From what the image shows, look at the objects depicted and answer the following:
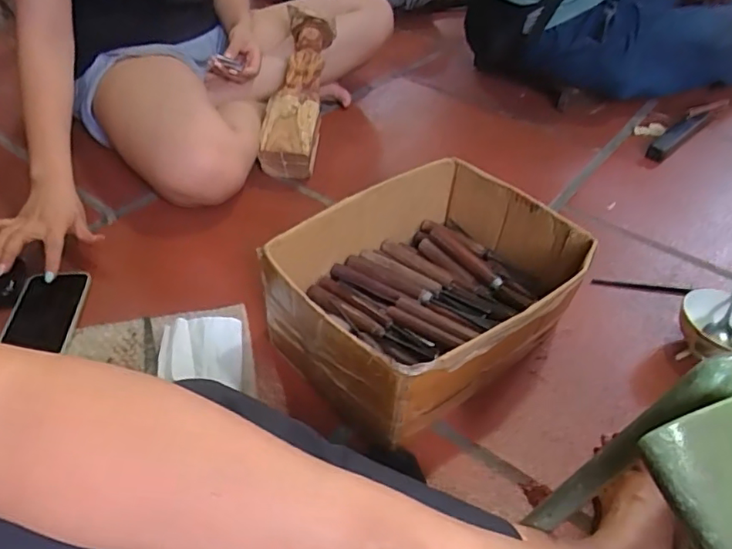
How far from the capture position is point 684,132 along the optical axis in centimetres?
109.7

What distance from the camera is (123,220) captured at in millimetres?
856

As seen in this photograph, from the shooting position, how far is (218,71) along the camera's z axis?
3.155 feet

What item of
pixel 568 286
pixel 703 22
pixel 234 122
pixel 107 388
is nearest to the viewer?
pixel 107 388

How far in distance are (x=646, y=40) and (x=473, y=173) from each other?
640 mm

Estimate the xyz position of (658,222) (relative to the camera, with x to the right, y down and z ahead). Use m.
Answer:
(0.477, -0.085, 0.914)

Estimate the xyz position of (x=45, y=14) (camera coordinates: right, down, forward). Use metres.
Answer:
(-0.452, -0.368, 0.787)

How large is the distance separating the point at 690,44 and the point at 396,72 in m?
0.594

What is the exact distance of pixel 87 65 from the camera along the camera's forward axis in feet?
3.044

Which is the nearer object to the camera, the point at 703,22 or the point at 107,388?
the point at 107,388

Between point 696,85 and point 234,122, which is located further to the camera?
point 696,85

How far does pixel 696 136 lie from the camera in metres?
1.096

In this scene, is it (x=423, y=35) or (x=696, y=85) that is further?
(x=423, y=35)

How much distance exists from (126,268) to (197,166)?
0.172 metres

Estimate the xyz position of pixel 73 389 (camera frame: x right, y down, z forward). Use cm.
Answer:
(-12.5, 4.9, 23.9)

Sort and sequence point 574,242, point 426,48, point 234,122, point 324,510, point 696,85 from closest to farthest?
point 324,510, point 574,242, point 234,122, point 696,85, point 426,48

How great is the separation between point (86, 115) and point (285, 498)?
0.910 metres

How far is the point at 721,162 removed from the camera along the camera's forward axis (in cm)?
103.9

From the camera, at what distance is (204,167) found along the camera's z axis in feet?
2.525

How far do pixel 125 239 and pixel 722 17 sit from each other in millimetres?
1151

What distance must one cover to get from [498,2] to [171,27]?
0.619 metres

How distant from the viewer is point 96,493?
0.228 meters

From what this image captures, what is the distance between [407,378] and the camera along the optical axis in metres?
0.487
